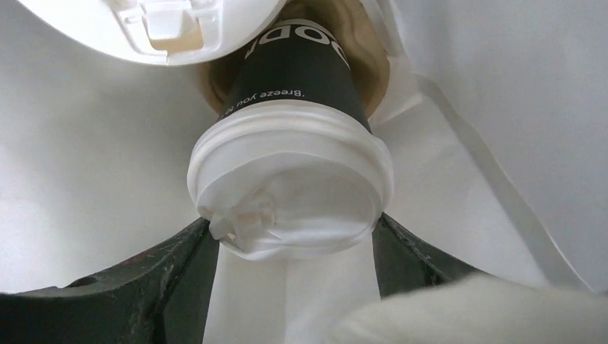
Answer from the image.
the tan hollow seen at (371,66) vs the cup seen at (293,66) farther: tan hollow
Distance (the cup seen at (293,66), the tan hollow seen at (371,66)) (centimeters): 8.8
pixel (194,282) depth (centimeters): 10.7
